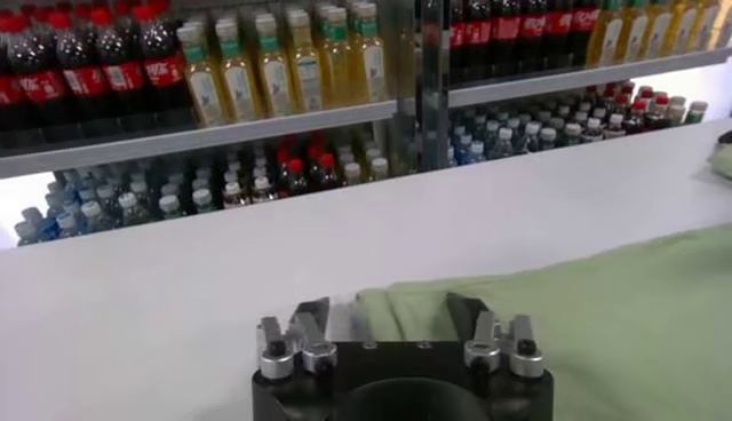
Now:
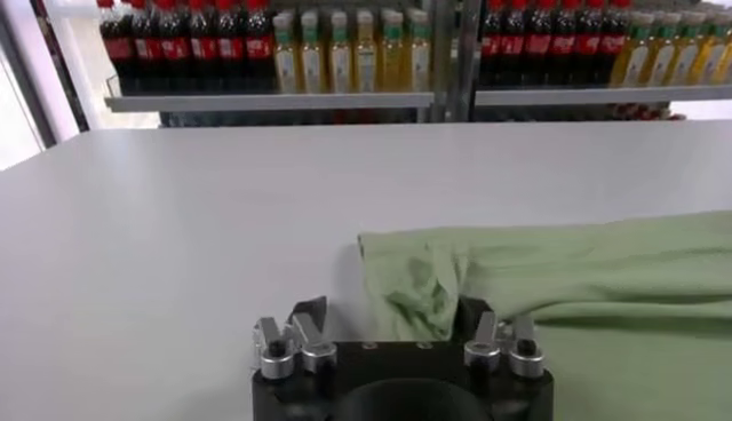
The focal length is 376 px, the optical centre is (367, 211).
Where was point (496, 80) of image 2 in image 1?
[465, 76]
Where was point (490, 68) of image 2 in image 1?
[455, 62]
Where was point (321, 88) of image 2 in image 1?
[256, 113]
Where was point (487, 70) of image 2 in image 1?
[453, 65]
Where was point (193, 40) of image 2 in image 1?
[67, 72]
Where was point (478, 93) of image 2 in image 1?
[450, 93]
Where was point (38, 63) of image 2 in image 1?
out of view
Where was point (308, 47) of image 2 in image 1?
[230, 63]
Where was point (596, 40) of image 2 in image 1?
[569, 17]
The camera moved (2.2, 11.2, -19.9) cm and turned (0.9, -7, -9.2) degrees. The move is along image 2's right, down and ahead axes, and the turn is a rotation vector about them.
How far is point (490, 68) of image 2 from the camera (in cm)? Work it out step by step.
In image 1: (455, 62)
Lens distortion: small
With the camera's turn undone = (455, 62) rotated by (-0.9, 7, 9.2) degrees = (528, 83)
Disparity in x = 528 - 490 = 38 px
Pixels from centre = 528 - 367 = 161 px
Depth = (focal length · move right - pixels from centre · move ahead) / disparity = (376 · 2.2 - 161 · (-19.9)) / 38 = (827.2 - (-3203.9)) / 38 = 4031.1 / 38 = 106.1 cm
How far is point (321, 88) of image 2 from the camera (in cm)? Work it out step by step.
In image 1: (256, 113)
Lens distortion: small
With the camera's turn undone = (256, 113) rotated by (-0.9, 7, 9.2) degrees = (321, 109)
Disparity in y = 109 - 88 = 21 px
Pixels from centre = 109 - 211 = -102 px
Depth = (focal length · move down - pixels from centre · move ahead) / disparity = (376 · 11.2 - (-102) · (-19.9)) / 21 = (4211.2 - 2029.8) / 21 = 2181.4 / 21 = 103.9 cm
